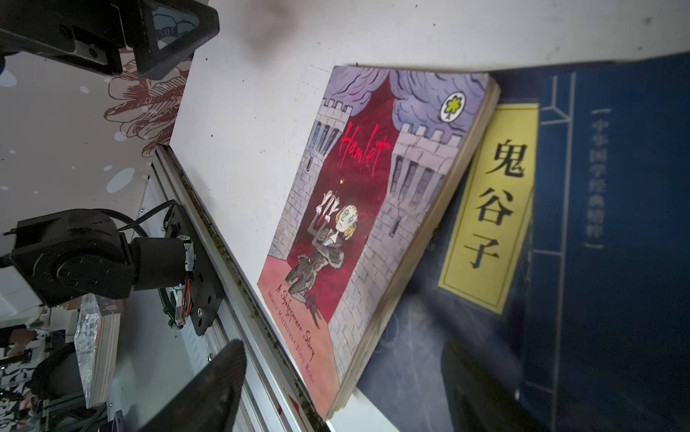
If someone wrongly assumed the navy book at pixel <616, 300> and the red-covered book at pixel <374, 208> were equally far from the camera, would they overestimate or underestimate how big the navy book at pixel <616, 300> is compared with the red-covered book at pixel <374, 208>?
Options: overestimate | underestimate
overestimate
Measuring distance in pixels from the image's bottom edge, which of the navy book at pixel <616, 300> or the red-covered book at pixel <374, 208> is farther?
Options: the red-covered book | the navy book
the red-covered book
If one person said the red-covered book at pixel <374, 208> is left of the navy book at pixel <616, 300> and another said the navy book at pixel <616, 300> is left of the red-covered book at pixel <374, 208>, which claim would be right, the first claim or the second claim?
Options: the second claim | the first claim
the first claim
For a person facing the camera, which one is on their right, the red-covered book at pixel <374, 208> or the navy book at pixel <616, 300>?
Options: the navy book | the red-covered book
the red-covered book
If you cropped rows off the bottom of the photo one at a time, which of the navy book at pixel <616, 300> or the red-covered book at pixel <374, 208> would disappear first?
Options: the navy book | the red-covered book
the navy book
